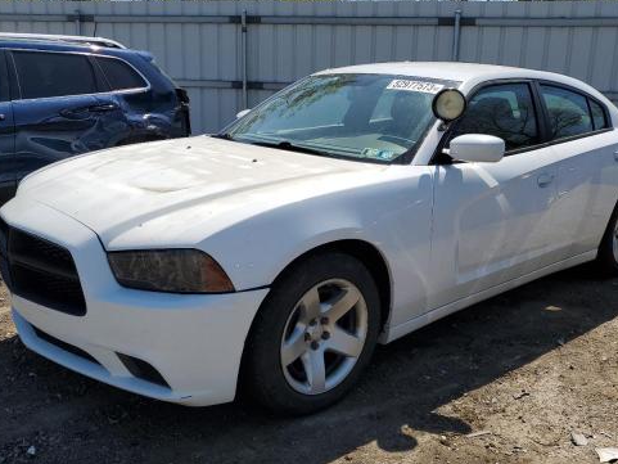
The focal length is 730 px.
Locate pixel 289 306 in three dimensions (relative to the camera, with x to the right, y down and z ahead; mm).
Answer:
(-81, 315, 3081)

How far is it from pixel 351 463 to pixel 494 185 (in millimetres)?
1790

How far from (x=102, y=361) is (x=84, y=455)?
0.39m

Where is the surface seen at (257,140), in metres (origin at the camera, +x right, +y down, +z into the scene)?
(-0.30, -0.54, 4.34)

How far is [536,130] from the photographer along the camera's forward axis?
458 centimetres

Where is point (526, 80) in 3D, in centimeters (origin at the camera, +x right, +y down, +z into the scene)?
(139, -97, 467)

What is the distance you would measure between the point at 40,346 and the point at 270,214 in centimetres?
129

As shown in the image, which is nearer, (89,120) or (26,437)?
(26,437)

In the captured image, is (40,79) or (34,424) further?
(40,79)

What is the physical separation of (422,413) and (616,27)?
8000mm

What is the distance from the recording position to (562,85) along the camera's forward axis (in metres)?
5.03

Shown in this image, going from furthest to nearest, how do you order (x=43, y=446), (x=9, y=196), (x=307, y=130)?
(x=9, y=196), (x=307, y=130), (x=43, y=446)

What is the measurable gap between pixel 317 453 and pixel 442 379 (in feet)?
3.31

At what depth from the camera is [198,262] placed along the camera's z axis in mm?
2863

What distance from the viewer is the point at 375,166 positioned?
365 cm

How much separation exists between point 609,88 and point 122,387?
8.78 m

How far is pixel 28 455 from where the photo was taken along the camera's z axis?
9.97 ft

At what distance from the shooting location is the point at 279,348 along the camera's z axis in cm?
310

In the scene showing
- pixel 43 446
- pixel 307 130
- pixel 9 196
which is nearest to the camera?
pixel 43 446

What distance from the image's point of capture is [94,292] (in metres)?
2.95

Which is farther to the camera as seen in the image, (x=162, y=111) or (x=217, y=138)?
(x=162, y=111)

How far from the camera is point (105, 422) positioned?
10.8 feet

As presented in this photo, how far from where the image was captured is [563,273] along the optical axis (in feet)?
19.0
